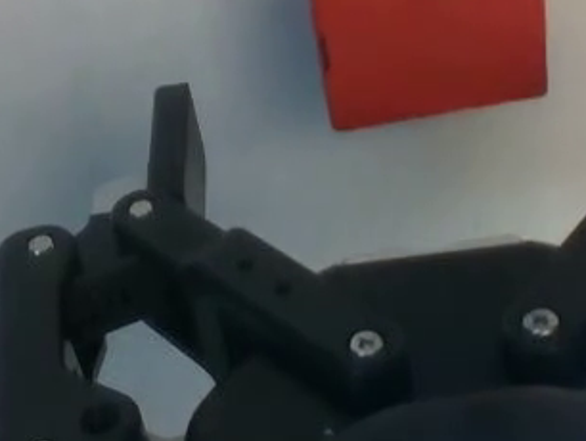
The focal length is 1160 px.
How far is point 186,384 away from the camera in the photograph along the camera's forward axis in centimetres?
37.8

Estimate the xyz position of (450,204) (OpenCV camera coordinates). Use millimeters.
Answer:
(46, -5, 342)

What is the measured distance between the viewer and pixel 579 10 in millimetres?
307

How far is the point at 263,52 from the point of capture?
0.309m

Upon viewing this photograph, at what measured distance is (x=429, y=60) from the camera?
0.254 meters

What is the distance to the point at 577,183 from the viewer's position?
340mm

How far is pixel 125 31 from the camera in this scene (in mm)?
303

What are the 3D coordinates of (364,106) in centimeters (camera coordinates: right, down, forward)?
(1.6, -2.5, 26.0)

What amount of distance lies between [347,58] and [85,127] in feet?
0.319

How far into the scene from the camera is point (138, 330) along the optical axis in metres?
0.365

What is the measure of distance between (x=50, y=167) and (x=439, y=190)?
11.2 centimetres

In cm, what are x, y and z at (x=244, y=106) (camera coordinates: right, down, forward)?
(-1.3, -3.1, 31.9)

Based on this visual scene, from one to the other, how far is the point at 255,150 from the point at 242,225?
0.086 ft

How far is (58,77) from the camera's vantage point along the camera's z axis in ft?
1.018

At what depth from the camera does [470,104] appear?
26.2 centimetres
